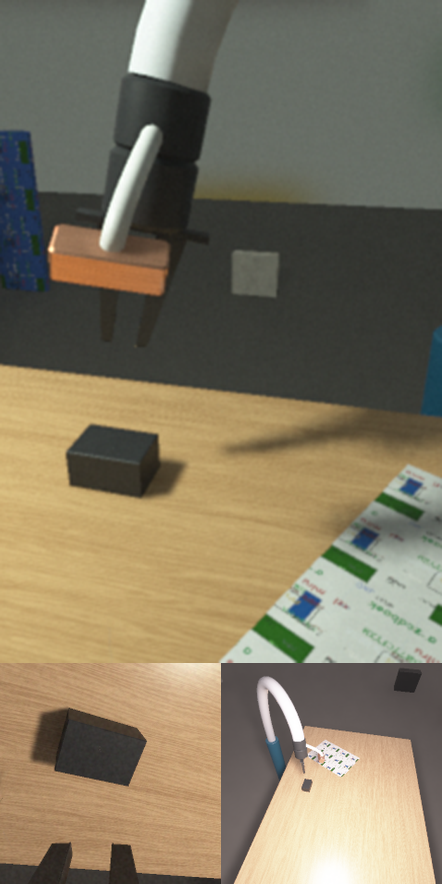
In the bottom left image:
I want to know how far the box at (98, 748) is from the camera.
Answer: 7.2 inches
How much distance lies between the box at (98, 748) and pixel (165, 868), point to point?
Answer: 8.7 inches
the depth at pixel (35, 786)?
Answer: 9.1 inches
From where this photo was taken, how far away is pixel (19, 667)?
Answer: 7.0 inches
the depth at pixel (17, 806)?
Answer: 9.5 inches
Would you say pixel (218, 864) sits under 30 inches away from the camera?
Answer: yes
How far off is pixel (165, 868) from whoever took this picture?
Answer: 12.7 inches
